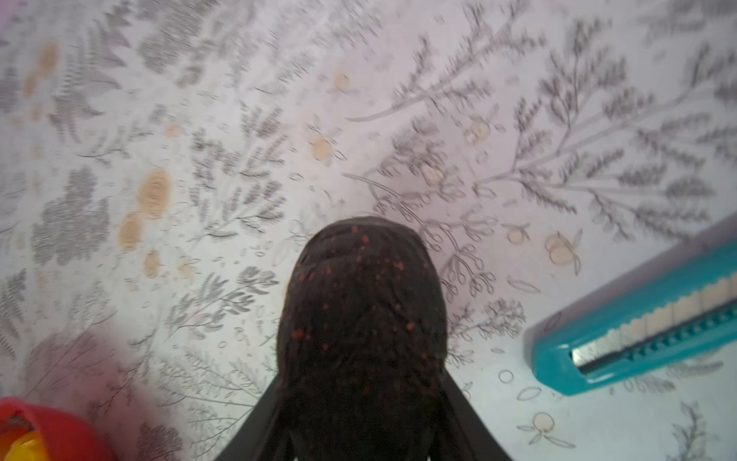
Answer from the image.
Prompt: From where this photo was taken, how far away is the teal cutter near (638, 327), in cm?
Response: 10.7 cm.

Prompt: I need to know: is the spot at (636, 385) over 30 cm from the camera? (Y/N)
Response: N

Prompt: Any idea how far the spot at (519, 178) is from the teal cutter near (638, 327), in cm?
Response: Roughly 7.4 cm in a straight line.

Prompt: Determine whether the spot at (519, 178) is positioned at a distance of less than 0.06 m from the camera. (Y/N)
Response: N

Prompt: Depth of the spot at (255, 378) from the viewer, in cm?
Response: Approximately 17.3 cm.

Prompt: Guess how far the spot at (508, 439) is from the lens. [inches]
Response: 4.9 in.

